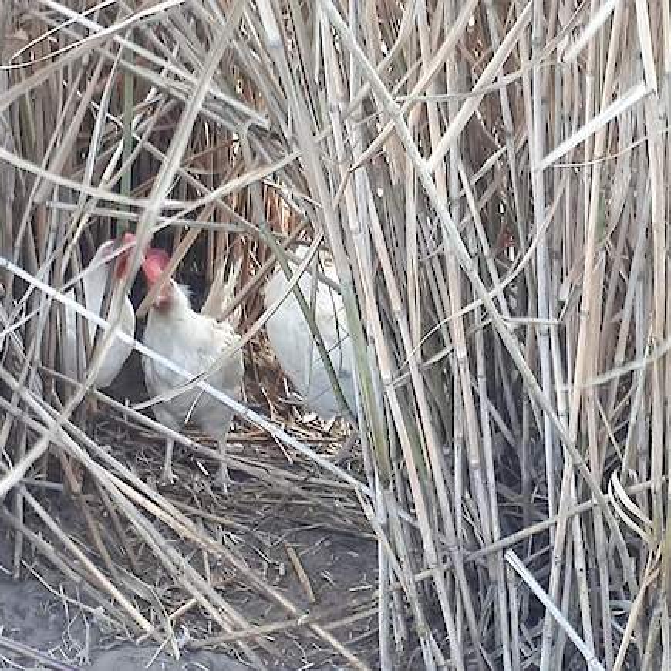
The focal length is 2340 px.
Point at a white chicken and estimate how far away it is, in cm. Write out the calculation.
Location: (190, 357)
Edge pixels: (159, 249), (221, 486)
Apparent span = √((221 - 159)² + (486 - 249)²) = 245 px
Actual span ≈ 37.0 cm
Depth = focal length · actual span / apparent span = 2340 · 37.0 / 245 = 353.4 cm
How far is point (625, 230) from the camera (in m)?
2.485
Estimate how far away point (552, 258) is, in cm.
253.8
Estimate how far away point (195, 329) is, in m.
3.532
